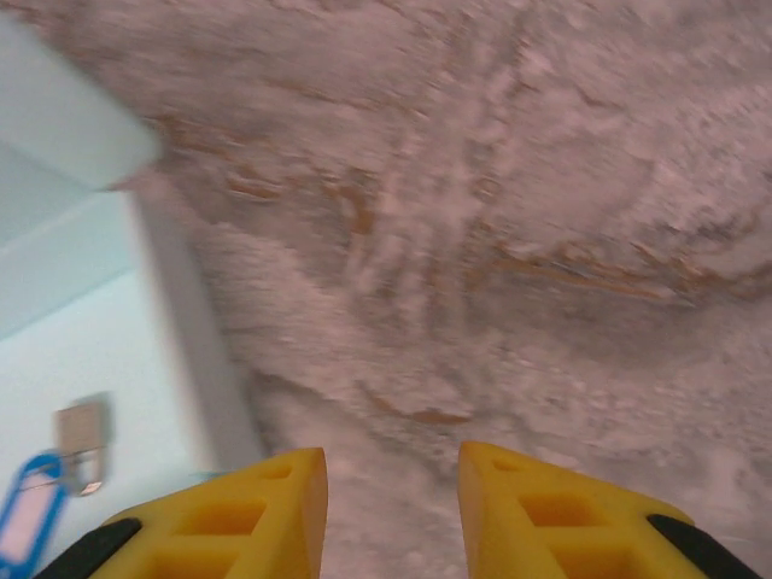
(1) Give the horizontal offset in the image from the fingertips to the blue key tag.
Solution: 134 millimetres left
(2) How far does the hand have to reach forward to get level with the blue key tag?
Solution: roughly 57 millimetres
